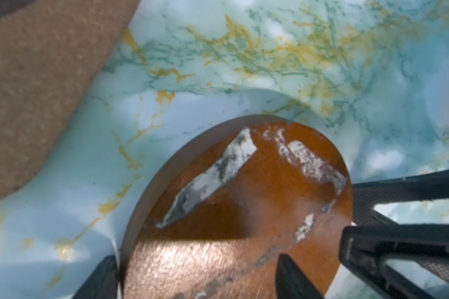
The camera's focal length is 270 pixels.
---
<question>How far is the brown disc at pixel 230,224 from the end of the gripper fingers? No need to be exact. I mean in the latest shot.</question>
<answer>2 centimetres</answer>
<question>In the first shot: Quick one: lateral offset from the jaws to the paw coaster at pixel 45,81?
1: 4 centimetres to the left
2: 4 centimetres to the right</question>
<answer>1: 4 centimetres to the left</answer>
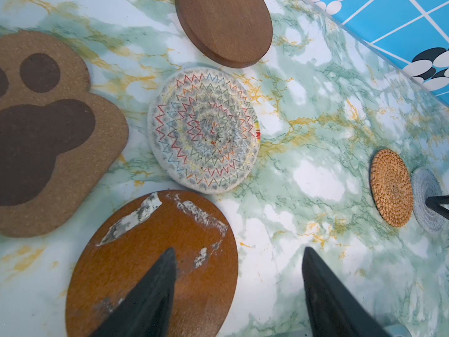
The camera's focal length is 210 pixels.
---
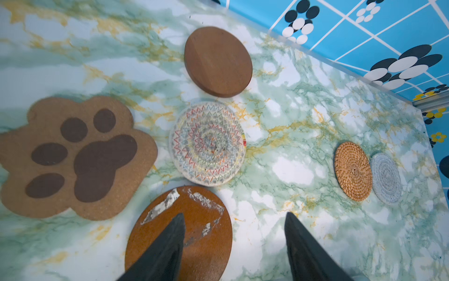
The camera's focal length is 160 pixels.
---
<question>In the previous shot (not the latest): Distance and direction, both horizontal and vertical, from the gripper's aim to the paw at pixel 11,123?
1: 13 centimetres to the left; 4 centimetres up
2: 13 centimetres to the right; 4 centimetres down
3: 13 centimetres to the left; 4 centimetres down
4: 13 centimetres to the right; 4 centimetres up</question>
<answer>1: 13 centimetres to the left; 4 centimetres up</answer>
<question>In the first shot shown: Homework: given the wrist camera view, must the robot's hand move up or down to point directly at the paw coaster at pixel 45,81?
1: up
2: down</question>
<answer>1: up</answer>
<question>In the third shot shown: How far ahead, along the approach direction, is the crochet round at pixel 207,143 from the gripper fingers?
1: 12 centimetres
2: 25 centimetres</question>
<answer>1: 12 centimetres</answer>
